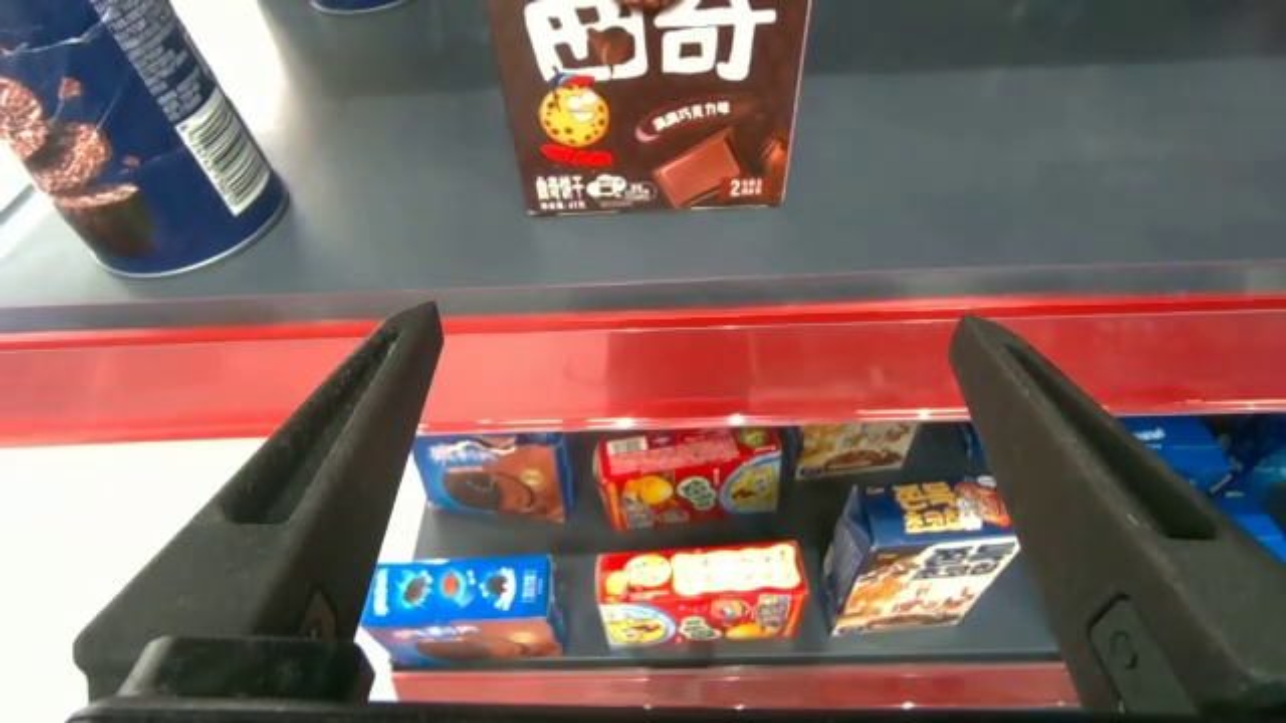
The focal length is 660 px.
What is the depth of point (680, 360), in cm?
21.0
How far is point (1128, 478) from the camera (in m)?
0.09
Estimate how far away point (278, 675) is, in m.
0.06
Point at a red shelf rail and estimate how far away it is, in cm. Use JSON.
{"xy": [1172, 354], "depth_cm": 20.3}
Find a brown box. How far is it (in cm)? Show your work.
Pixel: (650, 91)
Opposite edges: (509, 107), (794, 107)
Size in pixels = 794 - 509 = 285 px
Real size ≈ 8.8 cm
Distance from the camera = focal length × real size / size in pixels = 660 × 8.8 / 285 = 20.4 cm
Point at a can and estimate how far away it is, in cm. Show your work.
Pixel: (123, 129)
Opposite edges: (35, 179), (209, 70)
Size in pixels = √((209 - 35)² + (179 - 70)²) = 205 px
Real size ≈ 5.9 cm
Distance from the camera = focal length × real size / size in pixels = 660 × 5.9 / 205 = 19.0 cm
